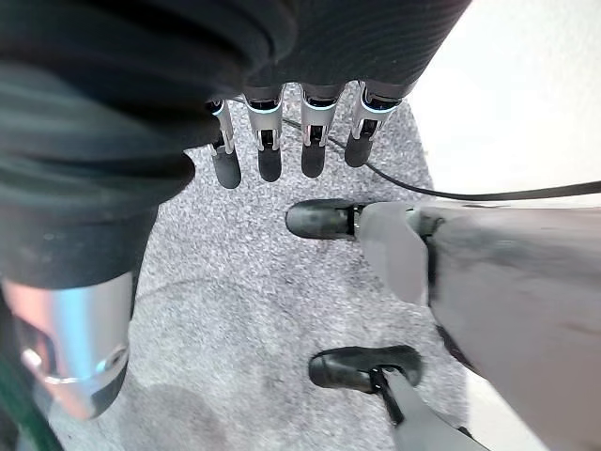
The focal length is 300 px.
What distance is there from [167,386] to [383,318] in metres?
0.442

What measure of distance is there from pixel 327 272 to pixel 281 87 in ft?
1.531

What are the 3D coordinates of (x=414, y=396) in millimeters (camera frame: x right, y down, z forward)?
(179, 220, 421)

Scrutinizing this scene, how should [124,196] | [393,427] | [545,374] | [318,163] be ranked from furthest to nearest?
[393,427] → [318,163] → [545,374] → [124,196]

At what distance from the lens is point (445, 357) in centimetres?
55.1

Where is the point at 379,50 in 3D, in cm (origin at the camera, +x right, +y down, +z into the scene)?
(2.2, -4.5, 7.1)

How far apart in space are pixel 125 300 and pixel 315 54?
0.244 feet

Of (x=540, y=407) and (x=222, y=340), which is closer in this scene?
(x=540, y=407)

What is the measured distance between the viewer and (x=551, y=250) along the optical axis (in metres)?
0.096

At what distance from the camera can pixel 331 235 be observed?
1.650 ft

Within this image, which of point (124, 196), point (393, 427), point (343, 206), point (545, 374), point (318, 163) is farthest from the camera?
point (343, 206)

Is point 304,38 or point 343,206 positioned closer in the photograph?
point 304,38

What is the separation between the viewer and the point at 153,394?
0.596 meters

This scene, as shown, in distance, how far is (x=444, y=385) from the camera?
0.559m

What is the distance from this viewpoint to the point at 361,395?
570 mm

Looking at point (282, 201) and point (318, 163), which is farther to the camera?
point (282, 201)

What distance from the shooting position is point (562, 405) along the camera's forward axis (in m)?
0.086

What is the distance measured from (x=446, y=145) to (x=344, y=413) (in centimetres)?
52.4

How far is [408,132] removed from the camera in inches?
19.68

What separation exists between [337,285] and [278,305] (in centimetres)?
11.6

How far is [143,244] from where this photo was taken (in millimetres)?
70

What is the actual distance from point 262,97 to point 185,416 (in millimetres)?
666

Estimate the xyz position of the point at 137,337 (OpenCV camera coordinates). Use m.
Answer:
(-0.293, 0.190, 0.582)
